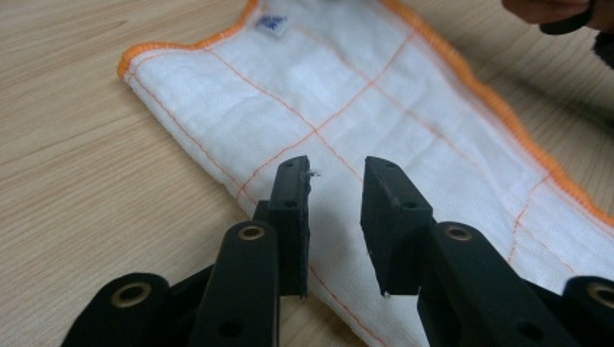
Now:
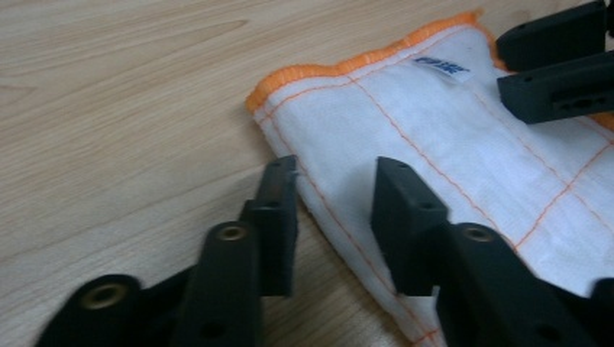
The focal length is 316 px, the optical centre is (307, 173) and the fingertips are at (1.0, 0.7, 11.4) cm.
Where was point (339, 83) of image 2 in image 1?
[195, 52]
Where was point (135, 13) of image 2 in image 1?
[28, 24]
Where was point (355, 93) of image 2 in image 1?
[213, 62]
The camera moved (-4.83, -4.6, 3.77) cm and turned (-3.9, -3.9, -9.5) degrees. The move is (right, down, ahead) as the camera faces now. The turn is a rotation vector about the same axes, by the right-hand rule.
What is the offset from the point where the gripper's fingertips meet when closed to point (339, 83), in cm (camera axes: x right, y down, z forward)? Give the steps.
Match in image 1: (195, 52)
Lens distortion: small
Corrected for the turn = (195, 52) rotated by (3.9, 3.9, 9.5) degrees = (239, 14)
Disparity in x = 239 - 339 = -100 px
Pixels from centre = 239 - 307 = -68 px
Depth = (focal length * move right - pixels from centre * move ahead) / disparity = (316 * (-4.83) - (-68) * 3.77) / (-100) = (-1526.28 - (-256.36)) / (-100) = -1269.92 / (-100) = 12.7 cm
Right of the camera = (x - centre x) * depth / focal length = (339 - 307) * 12.7 / 316 = 1.3 cm
Down from the camera = (y - centre y) * depth / focal length = (83 - 173) * 12.7 / 316 = -3.6 cm
From the fingertips = (right, down, depth) - fingertips = (1.3, -3.6, 12.7) - (1.0, 0.7, 11.4) = (0.3, -4.3, 1.3) cm
Between the fingers? no
